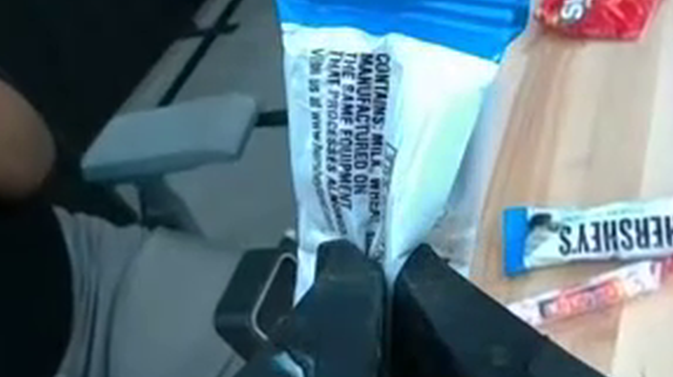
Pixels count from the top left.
Looking through the camera, the point at 634,188 is about 36 centimeters away.
Out of the point at 402,300 and the point at 552,286, the one further from the camera is the point at 552,286.
From where the picture was taken, the point at 162,43 is about 270 centimeters away.
The camera is separated from the point at 568,188 by 38 centimeters.
The camera is separated from the point at 456,279 by 9 centimeters.
